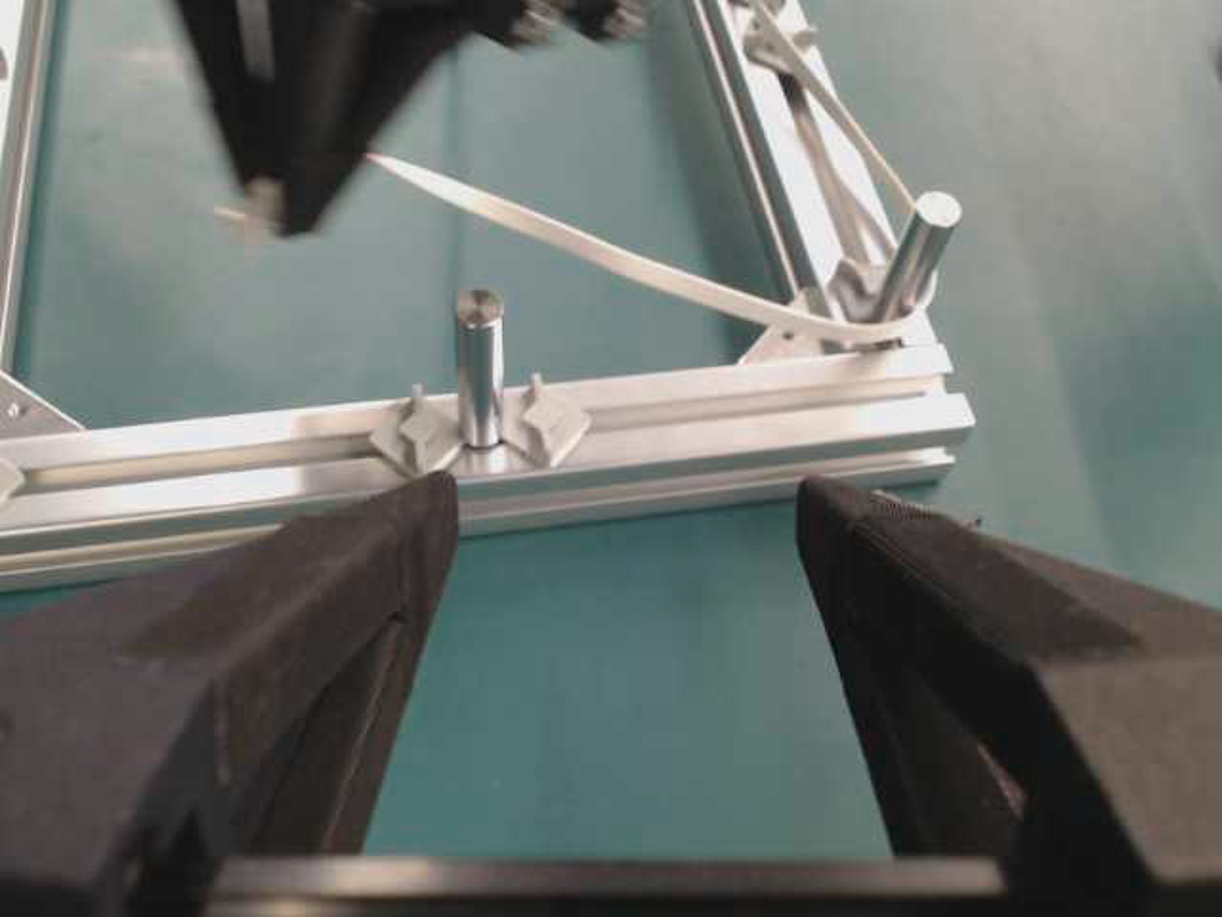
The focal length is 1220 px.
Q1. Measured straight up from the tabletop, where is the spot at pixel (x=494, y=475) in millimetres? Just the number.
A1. 30

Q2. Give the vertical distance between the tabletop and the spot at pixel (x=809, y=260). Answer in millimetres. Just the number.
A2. 27

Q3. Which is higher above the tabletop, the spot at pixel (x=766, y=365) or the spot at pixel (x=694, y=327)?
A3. spot at pixel (x=766, y=365)

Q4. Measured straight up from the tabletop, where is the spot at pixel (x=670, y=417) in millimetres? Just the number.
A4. 26

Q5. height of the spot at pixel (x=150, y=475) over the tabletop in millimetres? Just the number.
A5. 24

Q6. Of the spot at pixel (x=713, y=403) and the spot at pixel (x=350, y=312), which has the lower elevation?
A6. spot at pixel (x=350, y=312)

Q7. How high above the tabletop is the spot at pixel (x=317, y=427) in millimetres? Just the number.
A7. 31

